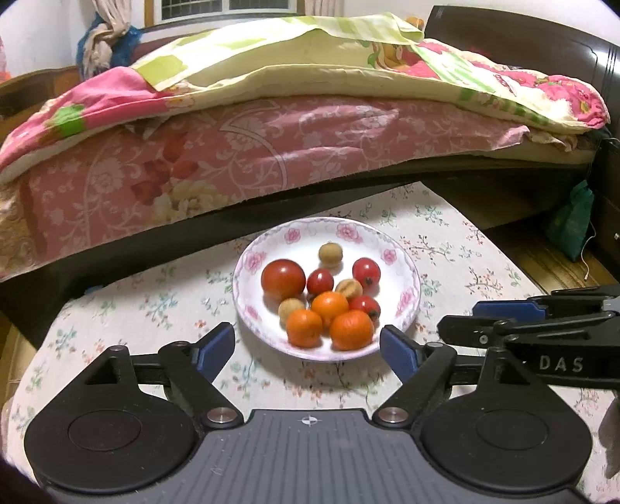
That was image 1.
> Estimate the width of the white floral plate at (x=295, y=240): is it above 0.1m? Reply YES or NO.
YES.
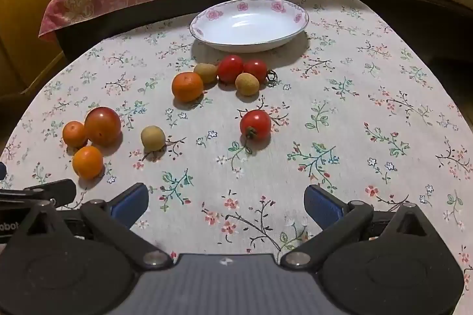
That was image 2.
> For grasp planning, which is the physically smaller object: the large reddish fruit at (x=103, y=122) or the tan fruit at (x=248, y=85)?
tan fruit
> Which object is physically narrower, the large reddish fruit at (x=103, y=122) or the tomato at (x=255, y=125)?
tomato
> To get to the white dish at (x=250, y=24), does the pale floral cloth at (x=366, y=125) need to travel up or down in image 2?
up
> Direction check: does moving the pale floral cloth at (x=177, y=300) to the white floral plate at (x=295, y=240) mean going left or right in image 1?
right
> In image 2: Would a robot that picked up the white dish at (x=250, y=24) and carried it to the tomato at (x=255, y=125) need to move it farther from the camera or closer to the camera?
closer
